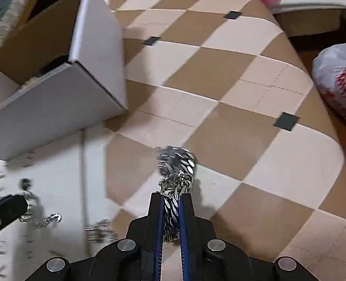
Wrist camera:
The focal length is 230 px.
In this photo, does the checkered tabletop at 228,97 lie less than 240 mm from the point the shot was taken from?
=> Yep
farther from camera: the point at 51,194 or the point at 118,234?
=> The point at 51,194
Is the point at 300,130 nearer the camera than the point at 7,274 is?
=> Yep
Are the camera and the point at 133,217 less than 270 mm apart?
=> Yep
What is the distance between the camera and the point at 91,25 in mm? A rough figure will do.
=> Approximately 151 mm
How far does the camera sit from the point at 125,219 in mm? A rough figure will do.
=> Approximately 152 mm
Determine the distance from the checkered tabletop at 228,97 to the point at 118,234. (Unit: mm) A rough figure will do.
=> Approximately 125 mm
